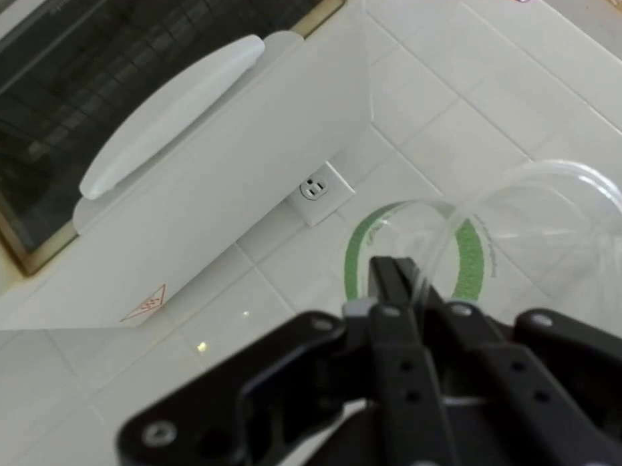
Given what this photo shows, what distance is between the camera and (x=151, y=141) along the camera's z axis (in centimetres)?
29.3

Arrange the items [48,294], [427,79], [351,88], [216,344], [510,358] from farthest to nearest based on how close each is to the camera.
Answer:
[427,79] > [216,344] > [351,88] > [48,294] > [510,358]

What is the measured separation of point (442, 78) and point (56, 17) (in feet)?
1.447

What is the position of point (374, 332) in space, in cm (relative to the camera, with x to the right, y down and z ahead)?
(1.5, 2.4, 11.6)

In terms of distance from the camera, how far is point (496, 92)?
0.612 metres

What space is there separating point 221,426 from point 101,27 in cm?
38.3

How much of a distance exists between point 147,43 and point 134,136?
19.2cm

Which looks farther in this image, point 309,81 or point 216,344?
point 216,344

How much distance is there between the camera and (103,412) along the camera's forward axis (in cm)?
51.6

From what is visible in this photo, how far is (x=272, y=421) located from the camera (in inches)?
4.07

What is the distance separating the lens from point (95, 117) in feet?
1.488

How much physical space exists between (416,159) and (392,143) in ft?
0.114

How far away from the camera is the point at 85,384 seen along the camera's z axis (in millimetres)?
524

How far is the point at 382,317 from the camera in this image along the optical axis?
4.88 inches

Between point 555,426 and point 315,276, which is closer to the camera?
point 555,426

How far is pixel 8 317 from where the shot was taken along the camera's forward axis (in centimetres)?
33.7

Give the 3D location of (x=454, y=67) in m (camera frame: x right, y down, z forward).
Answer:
(0.183, -0.211, 0.625)

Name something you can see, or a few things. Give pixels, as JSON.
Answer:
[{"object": "dark glass door", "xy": [89, 95]}, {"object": "green band", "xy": [470, 259]}]
